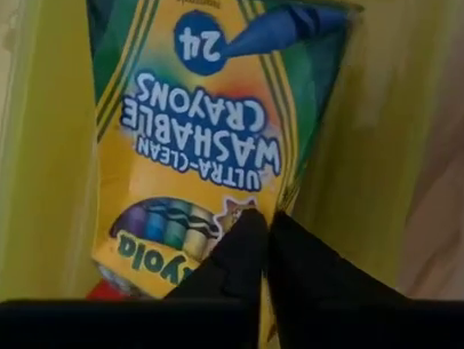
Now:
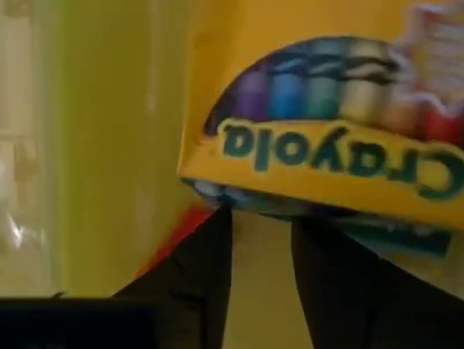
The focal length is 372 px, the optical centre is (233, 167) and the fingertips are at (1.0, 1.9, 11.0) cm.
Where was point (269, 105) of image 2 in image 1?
[145, 229]
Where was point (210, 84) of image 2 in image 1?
[114, 205]
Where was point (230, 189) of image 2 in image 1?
[117, 276]
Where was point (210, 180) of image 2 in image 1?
[107, 266]
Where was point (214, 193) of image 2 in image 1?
[108, 277]
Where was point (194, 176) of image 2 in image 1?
[99, 261]
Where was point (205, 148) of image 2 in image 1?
[108, 244]
